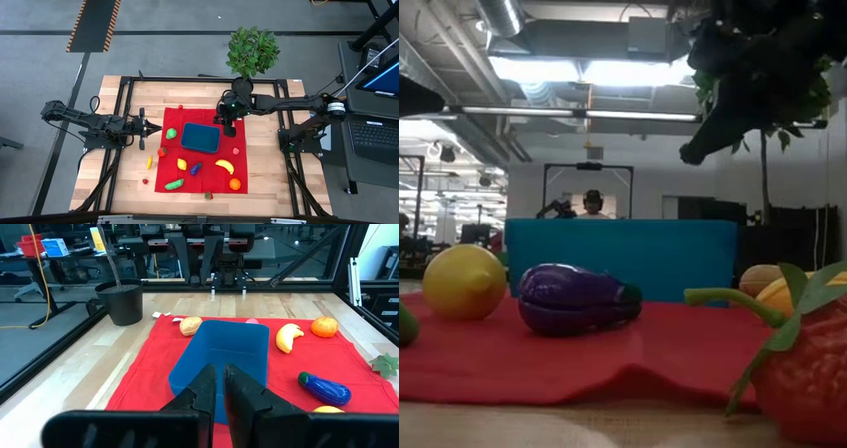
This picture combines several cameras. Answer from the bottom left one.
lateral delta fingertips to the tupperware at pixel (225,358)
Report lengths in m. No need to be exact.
Right by 0.04 metres
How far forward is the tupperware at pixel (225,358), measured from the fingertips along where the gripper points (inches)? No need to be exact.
10 inches
